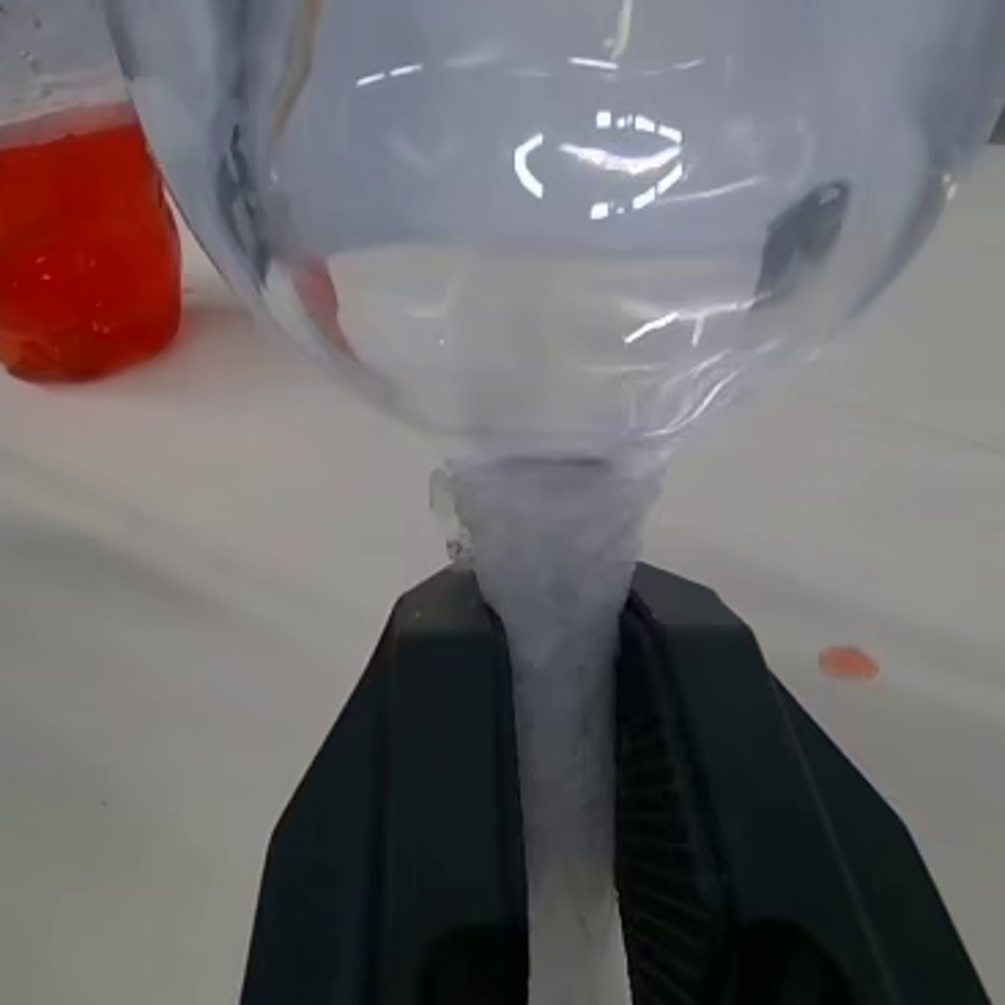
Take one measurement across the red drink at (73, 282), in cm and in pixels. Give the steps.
Actual size ≈ 7.1 cm
Opposite edges: (26, 124), (100, 373)
Size in the image = √((100 − 26)² + (373 − 124)²) = 260 px
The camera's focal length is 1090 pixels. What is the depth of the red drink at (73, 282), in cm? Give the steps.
Depth = focal length × actual size ÷ size in the image = 1090 × 7.1 ÷ 260 = 29.8 cm
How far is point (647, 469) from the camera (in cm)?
9.1
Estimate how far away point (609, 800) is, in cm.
8.3
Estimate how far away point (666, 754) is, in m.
0.068
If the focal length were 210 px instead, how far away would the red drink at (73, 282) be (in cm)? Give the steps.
Depth = focal length × actual size ÷ size in the image = 210 × 7.1 ÷ 260 = 5.7 cm
